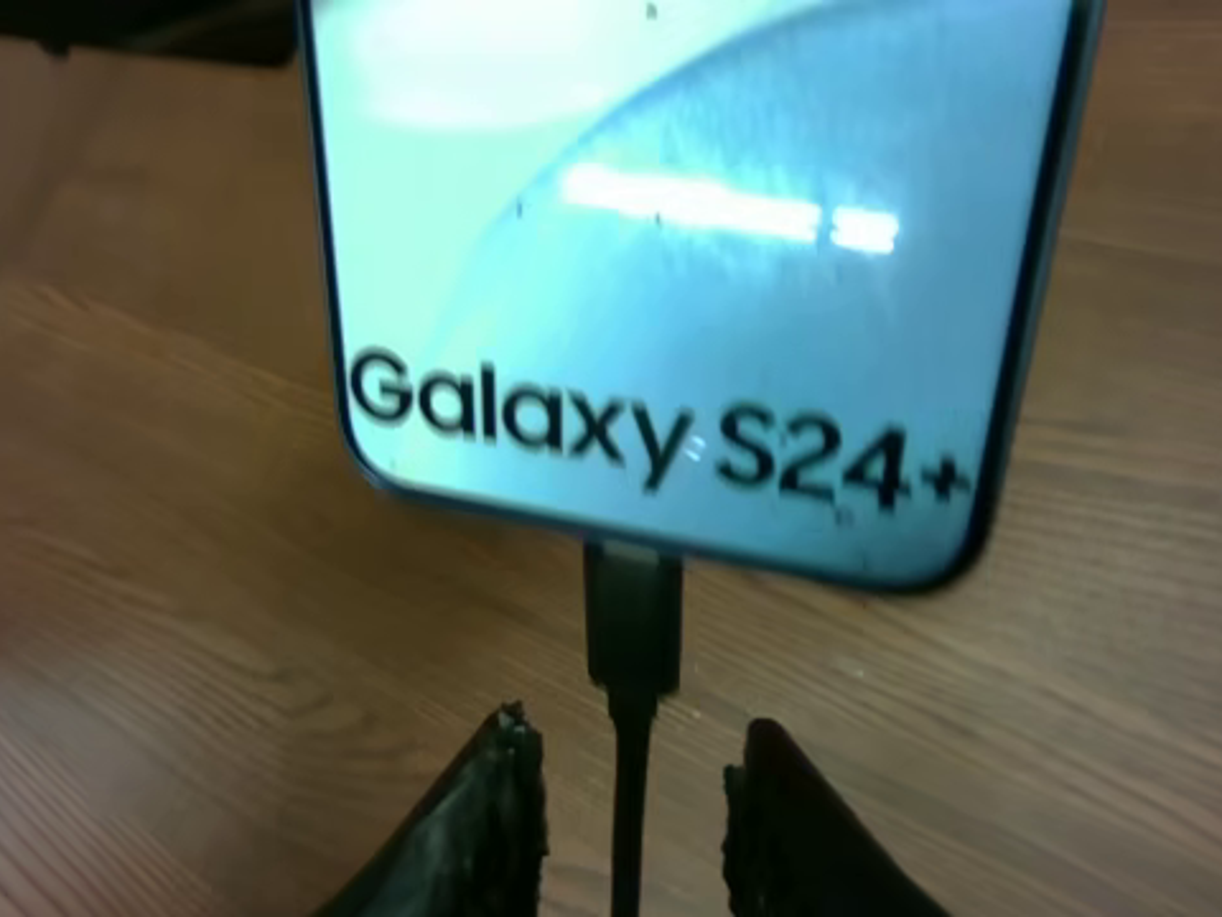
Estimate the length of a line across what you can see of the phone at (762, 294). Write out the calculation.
Real size ≈ 7.2 cm
Edges: (329, 294), (1042, 294)
Size in pixels = 1042 - 329 = 713 px
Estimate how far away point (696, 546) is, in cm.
8.8
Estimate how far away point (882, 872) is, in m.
0.060
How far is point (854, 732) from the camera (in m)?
0.385
